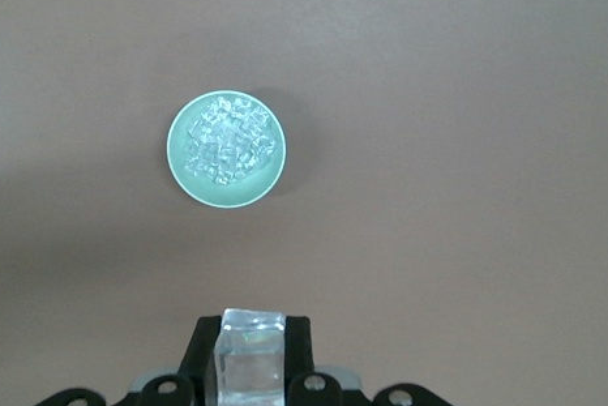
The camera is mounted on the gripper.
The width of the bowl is 13.7 cm.
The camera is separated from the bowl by 58.9 cm.
